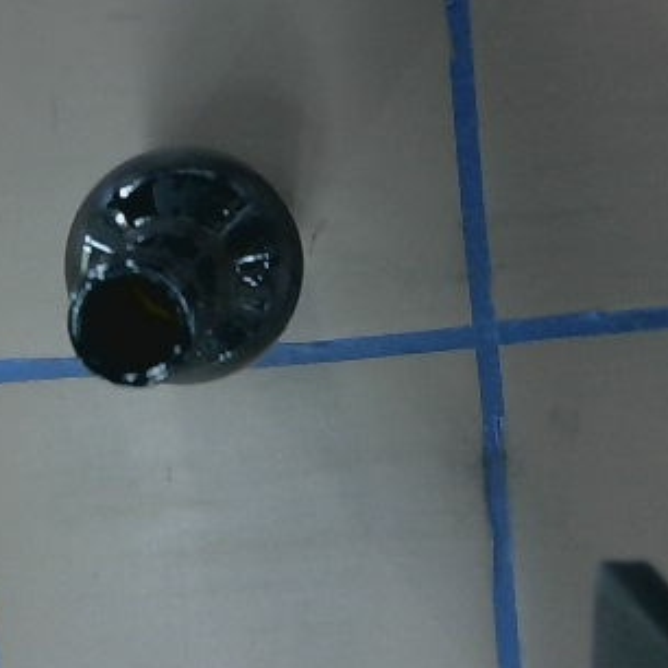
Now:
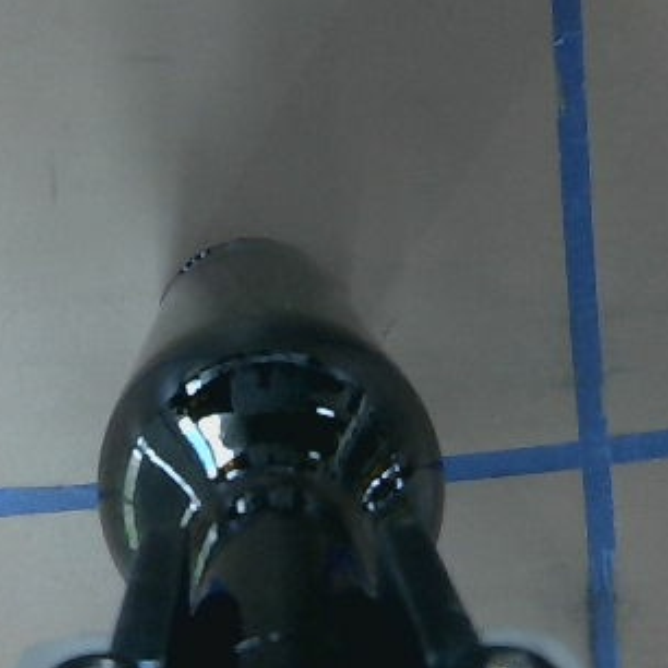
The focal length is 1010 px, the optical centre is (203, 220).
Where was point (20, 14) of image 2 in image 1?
out of view
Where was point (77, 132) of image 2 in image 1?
[73, 74]
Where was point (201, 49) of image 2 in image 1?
[170, 9]
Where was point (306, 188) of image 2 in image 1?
[252, 119]
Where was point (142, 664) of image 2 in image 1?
on the gripper
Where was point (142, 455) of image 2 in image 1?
[90, 244]
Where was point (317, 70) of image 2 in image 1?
[260, 26]
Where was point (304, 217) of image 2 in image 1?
[250, 141]
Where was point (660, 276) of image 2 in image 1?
[535, 190]
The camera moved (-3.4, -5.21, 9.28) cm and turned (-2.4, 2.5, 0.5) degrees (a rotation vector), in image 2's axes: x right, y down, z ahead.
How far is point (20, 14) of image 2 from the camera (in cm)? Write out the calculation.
Match in image 1: out of view, so can't triangulate
Depth by eye ~ 34.6 cm
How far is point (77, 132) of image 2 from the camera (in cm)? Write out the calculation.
Match in image 1: (73, 74)
Lens distortion: small
With the camera's turn undone = (73, 74) rotated by (2.4, -2.5, -0.5) degrees = (25, 31)
Shift in y = 31 - 132 = -101 px
Pixels from centre = 31 - 220 = -189 px
Depth = (focal length * move down - pixels from centre * move ahead) / shift = (1010 * (-5.21) - (-189) * 9.28) / (-101) = (-5262.1 - (-1753.92)) / (-101) = -3508.18 / (-101) = 34.7 cm
